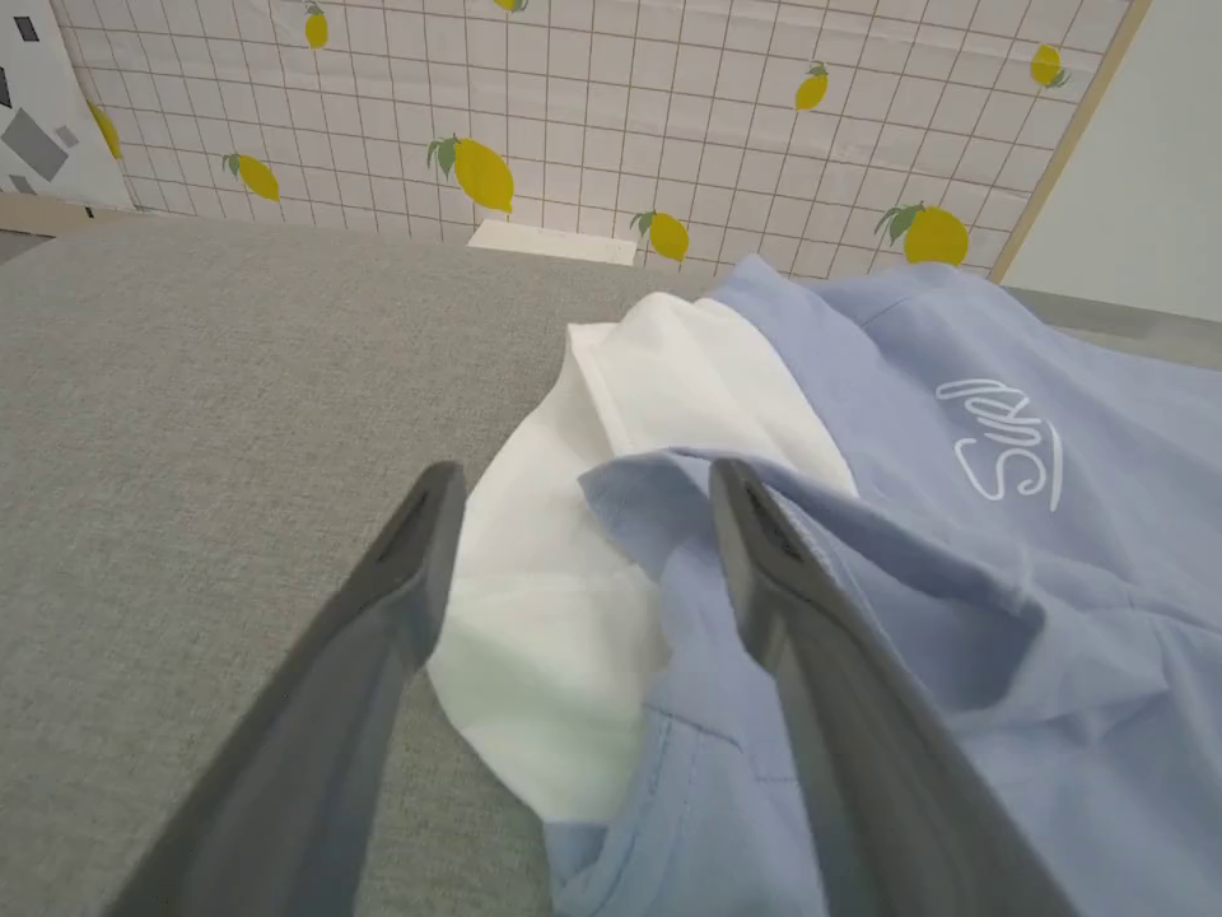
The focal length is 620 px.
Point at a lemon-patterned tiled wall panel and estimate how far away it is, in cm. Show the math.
Pixel: (578, 102)
Endpoints: (121, 139), (1072, 139)
Size in pixels = 1072 - 121 = 951 px
Actual size ~ 123.9 cm
Depth = focal length * actual size / size in pixels = 620 * 123.9 / 951 = 80.8 cm
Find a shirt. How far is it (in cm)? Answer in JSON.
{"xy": [1024, 575], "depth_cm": 15.5}
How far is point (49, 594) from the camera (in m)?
0.177
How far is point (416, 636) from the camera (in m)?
0.081
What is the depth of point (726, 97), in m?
0.716
